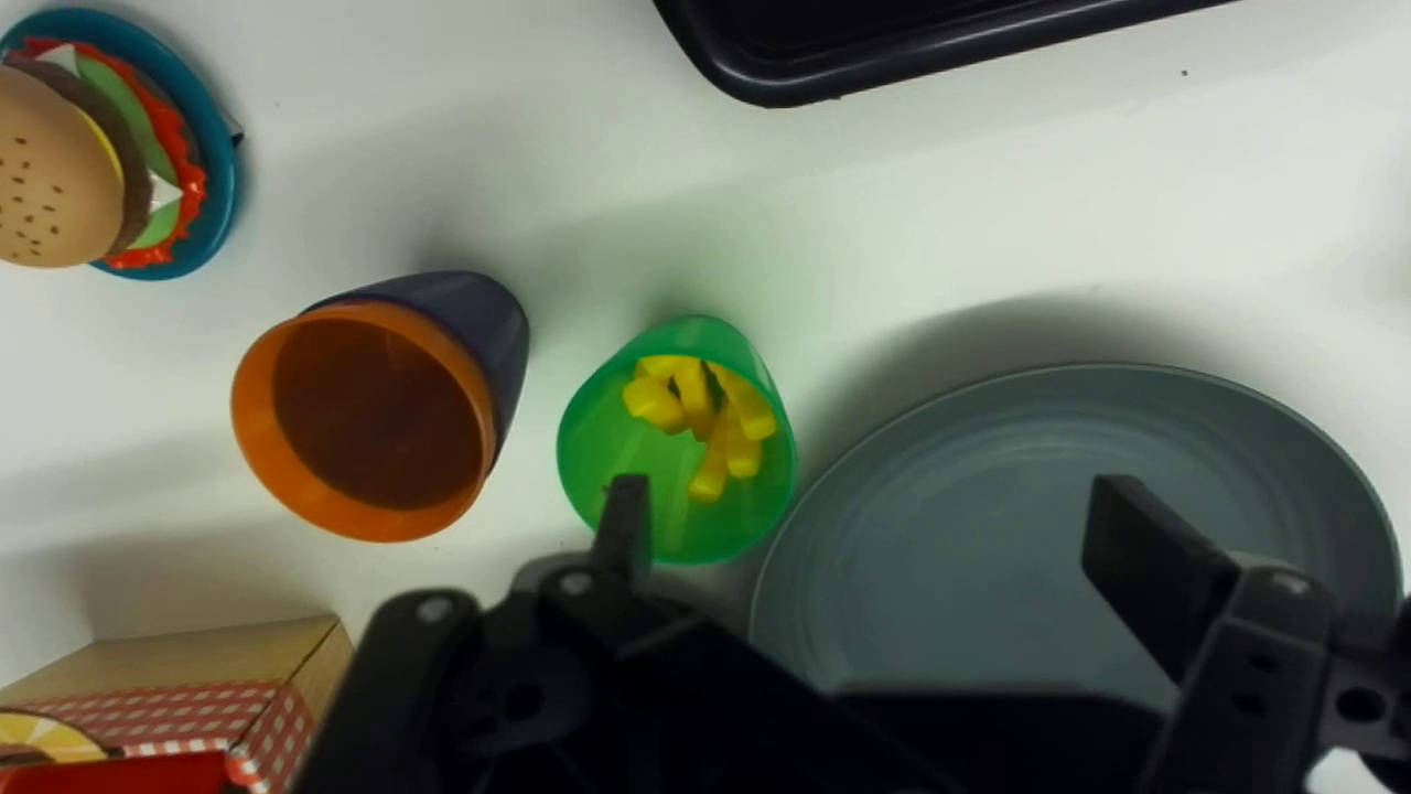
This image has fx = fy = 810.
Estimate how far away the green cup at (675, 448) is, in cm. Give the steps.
Physical size: about 8.1 cm
Edge pixels: (617, 353), (741, 554)
Size in the image = sqrt((741 - 617)^2 + (554 - 353)^2) = 236 px
Distance = focal length * physical size / size in the image = 810 * 8.1 / 236 = 27.8 cm
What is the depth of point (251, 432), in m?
0.250
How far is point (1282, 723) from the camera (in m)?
0.081
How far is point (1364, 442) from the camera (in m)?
0.323
